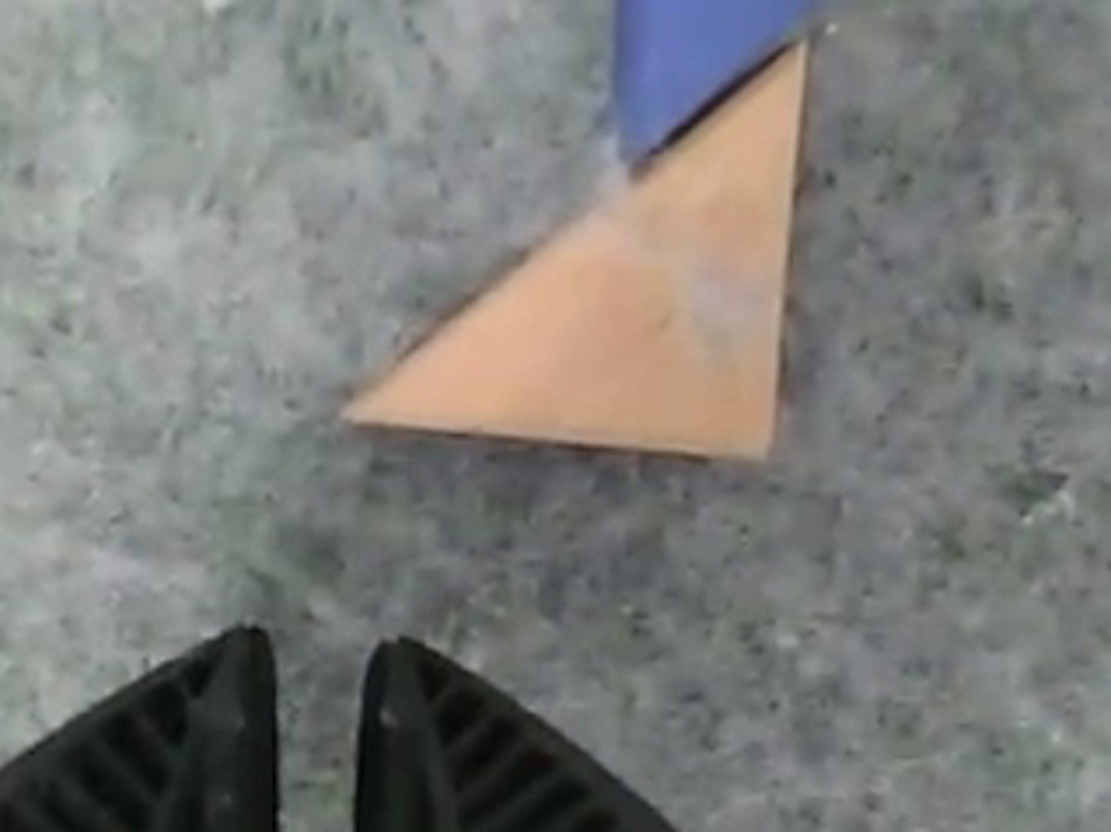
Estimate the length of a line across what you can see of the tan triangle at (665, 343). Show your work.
Actual size: about 2.5 cm
Edges: (569, 223), (759, 460)
Size in pixels = sqrt((759 - 569)^2 + (460 - 223)^2) = 304 px
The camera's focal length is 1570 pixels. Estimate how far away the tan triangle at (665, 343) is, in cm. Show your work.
Depth = focal length * actual size / size in pixels = 1570 * 2.5 / 304 = 12.9 cm
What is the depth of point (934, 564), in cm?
14.3
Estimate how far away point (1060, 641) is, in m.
0.145
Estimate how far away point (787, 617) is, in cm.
14.1
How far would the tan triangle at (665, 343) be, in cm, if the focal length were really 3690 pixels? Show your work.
Depth = focal length * actual size / size in pixels = 3690 * 2.5 / 304 = 30.3 cm
